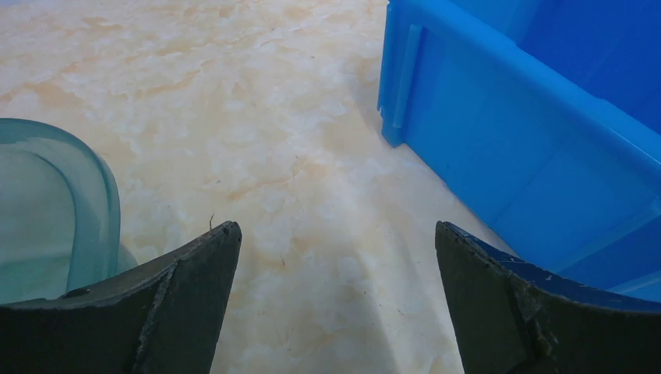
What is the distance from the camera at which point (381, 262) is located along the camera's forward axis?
0.203 metres

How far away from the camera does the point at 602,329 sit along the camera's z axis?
0.179 feet

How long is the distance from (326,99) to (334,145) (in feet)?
0.157

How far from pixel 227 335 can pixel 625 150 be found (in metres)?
0.197

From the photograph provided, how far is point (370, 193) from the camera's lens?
0.749ft

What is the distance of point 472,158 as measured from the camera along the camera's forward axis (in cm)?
18.6

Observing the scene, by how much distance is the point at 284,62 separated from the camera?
0.982 ft

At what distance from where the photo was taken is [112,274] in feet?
0.452

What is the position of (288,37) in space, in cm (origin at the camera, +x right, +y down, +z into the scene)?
(-4.6, -14.3, 31.9)

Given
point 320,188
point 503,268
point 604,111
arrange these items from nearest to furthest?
point 503,268
point 604,111
point 320,188

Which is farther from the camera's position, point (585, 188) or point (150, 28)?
point (150, 28)

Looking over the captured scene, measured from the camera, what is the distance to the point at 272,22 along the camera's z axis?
331mm

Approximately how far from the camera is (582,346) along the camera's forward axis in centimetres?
5.9

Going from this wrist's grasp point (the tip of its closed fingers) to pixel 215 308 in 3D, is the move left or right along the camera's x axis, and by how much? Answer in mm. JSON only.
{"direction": "left", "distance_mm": 43}

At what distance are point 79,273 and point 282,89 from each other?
0.202m

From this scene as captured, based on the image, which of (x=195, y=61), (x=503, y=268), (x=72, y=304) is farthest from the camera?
(x=195, y=61)

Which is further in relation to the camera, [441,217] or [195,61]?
[195,61]

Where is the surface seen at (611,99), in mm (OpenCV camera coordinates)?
(171, -54, 206)

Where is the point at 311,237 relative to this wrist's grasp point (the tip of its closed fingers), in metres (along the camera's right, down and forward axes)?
(-0.016, 0.012, 0.064)

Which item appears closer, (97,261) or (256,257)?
(97,261)

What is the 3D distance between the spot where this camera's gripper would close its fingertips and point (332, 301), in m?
0.064

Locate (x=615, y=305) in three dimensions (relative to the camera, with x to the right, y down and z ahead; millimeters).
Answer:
(53, 22, 63)

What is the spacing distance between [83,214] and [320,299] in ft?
0.402

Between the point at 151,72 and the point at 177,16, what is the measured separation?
0.085 metres

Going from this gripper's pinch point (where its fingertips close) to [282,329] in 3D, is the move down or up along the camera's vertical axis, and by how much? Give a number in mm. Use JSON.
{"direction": "down", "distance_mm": 60}

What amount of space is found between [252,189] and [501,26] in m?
0.239

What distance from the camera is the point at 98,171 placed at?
0.146m
